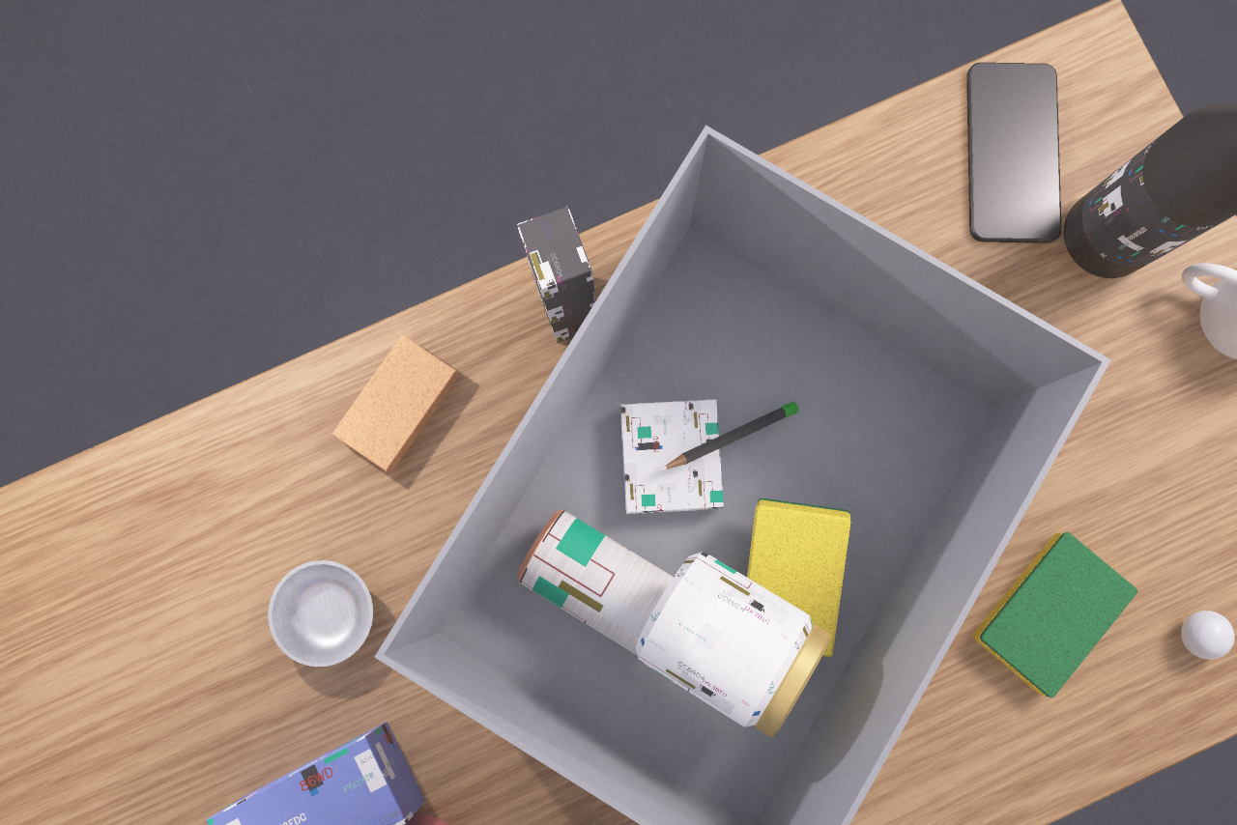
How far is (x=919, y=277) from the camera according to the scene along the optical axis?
2.562 feet

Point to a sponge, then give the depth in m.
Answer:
[801,557], 0.877 m

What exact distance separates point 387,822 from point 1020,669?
0.49m

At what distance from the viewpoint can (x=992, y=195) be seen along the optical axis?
0.97 m

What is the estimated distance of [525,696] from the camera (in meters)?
0.88

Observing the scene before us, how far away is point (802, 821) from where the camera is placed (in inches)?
30.95

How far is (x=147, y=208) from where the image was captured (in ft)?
5.82

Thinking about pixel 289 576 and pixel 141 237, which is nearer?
pixel 289 576

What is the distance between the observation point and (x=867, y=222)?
29.49 inches

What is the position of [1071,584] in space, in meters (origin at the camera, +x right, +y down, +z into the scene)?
(0.356, 0.136, 0.911)

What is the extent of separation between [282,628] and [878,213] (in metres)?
0.59

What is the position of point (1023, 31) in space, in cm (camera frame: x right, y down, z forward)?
(63.1, -59.3, 180.3)

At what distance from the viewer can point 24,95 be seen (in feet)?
5.89

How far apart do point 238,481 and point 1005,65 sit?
28.79 inches

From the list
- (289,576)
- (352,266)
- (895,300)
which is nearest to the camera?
(895,300)

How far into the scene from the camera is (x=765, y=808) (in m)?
0.91

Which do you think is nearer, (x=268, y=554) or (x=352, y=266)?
(x=268, y=554)

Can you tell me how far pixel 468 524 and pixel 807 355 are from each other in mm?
355
